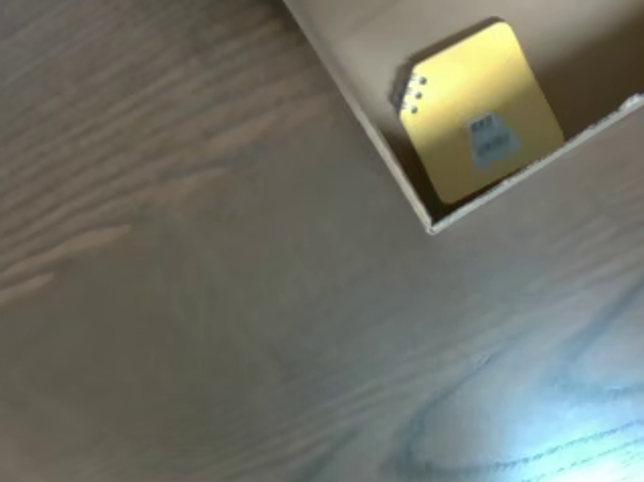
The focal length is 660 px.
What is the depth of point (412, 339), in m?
0.41
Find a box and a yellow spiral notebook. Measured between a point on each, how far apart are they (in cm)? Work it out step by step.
Box: pixel (620, 25), depth: about 38.0 cm
Yellow spiral notebook: pixel (476, 114), depth: about 38.2 cm
Difference across the image: about 9.8 cm
Depth difference = 38.2 - 38.0 = 0.2 cm
Straight-line distance = sqrt(difference across the image^2 + depth difference^2) = sqrt(9.8^2 + 0.2^2) = 9.8 cm
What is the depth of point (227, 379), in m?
0.43
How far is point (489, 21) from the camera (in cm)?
38.6
